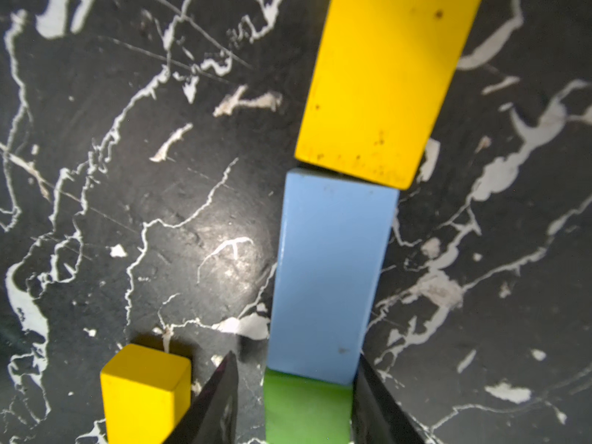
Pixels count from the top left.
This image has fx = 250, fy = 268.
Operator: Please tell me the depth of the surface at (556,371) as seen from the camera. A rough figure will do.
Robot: Somewhere near 83 mm.
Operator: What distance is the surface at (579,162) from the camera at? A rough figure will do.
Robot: 66 mm, roughly.
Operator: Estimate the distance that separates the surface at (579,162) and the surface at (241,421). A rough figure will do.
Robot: Somewhere around 142 mm.
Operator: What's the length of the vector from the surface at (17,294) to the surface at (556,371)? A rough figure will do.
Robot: Best guess: 202 mm.
